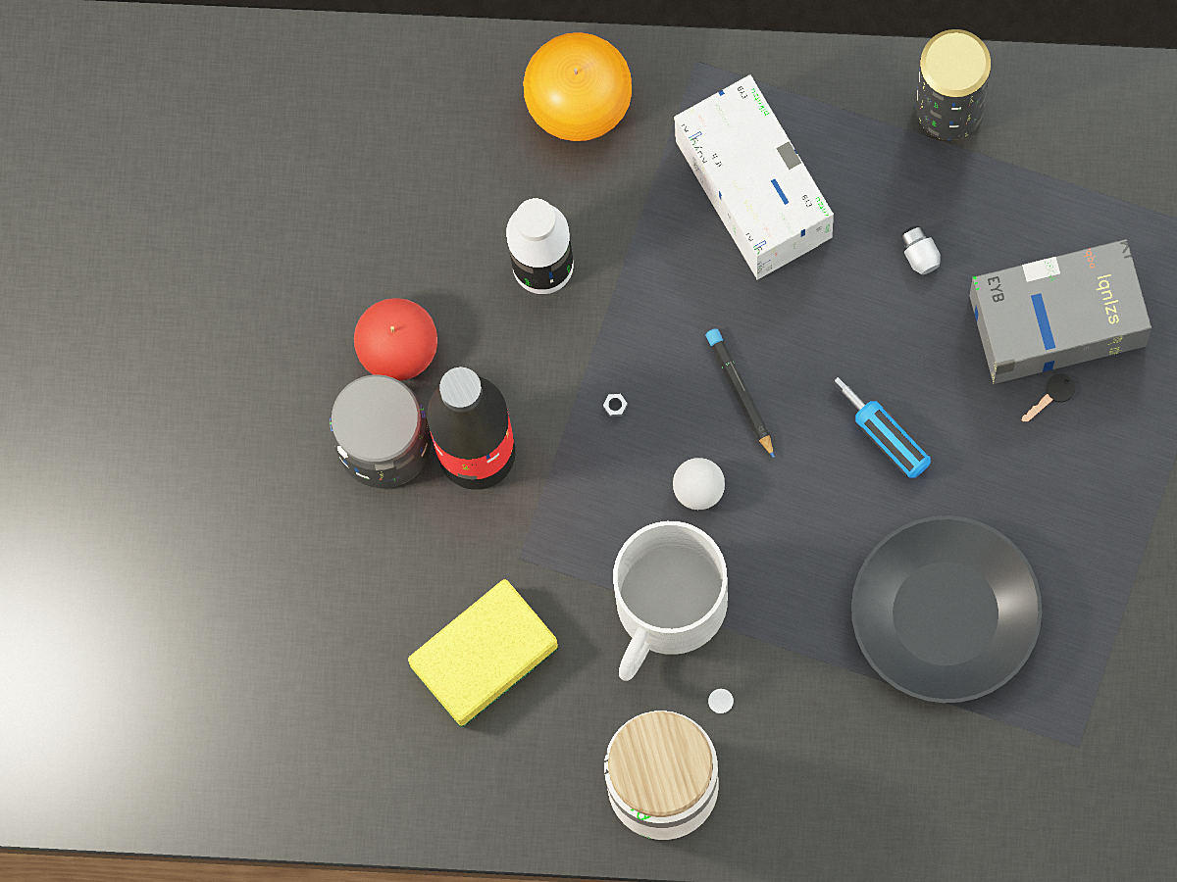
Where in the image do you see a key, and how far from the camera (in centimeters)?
(1052, 394), 411.6 centimeters

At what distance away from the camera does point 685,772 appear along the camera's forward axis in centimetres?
394.8

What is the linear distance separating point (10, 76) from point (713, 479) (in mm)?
645

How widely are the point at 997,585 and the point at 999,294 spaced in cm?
22.2

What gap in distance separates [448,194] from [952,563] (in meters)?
0.49

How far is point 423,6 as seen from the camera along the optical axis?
16.084 feet

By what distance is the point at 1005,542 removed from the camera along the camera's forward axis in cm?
407.3

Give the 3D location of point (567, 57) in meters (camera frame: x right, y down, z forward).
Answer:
(-0.016, -0.295, 4.109)

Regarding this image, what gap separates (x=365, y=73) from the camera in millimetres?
4190

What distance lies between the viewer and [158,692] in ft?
13.43

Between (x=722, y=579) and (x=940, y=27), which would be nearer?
(x=722, y=579)

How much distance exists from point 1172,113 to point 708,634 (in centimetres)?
55.1

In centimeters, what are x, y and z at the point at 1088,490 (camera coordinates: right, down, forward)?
(38.3, 3.8, 410.3)

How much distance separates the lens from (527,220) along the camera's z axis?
400.9 cm

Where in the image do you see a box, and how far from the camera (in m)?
[753, 176], 4.083 m

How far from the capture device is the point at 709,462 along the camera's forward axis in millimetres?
4086

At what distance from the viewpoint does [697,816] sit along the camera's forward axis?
399.9 centimetres

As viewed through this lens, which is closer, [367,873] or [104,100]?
[104,100]
